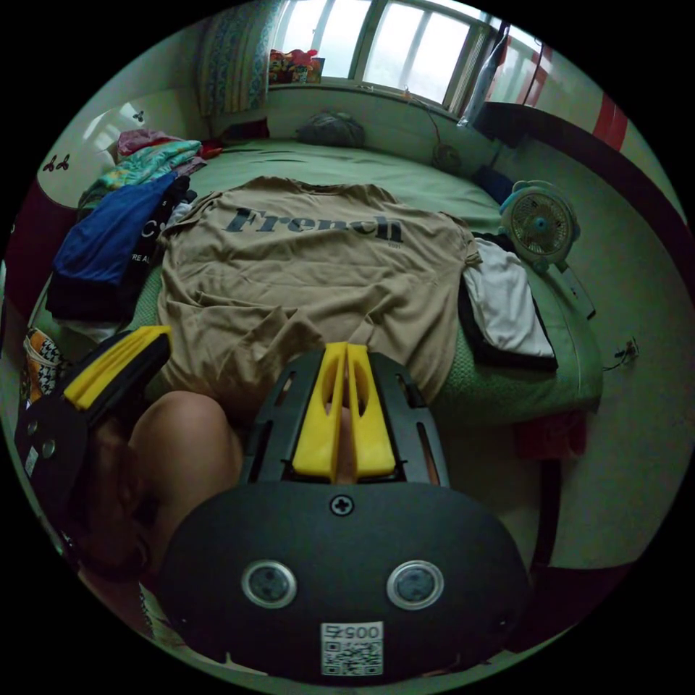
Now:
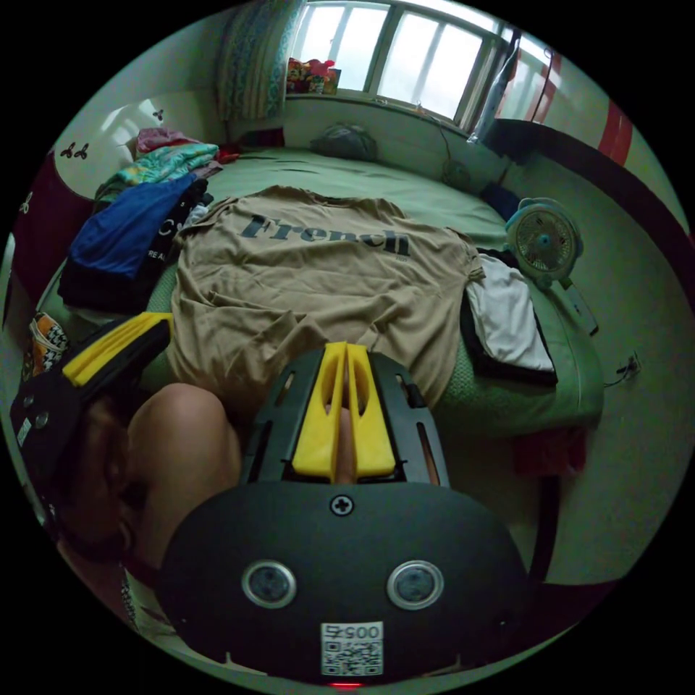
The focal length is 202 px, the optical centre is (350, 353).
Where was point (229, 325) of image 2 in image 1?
[218, 325]
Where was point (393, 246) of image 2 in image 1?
[385, 233]
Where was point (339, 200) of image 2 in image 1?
[327, 187]
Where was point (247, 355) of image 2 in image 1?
[237, 355]
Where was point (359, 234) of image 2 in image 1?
[349, 222]
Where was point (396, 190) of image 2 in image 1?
[385, 175]
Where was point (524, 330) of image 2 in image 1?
[523, 315]
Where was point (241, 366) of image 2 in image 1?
[232, 368]
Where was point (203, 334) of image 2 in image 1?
[192, 336]
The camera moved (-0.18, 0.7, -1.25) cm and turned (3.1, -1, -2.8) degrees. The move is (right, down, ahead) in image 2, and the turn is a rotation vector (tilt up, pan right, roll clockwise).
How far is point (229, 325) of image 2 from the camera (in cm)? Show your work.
Match in image 1: (218, 325)
Lens distortion: too large to triangulate
Depth by eye ≈ 27.2 cm
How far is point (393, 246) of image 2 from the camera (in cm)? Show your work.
Match in image 1: (385, 233)
Lens distortion: too large to triangulate
Depth by eye ≈ 39.9 cm
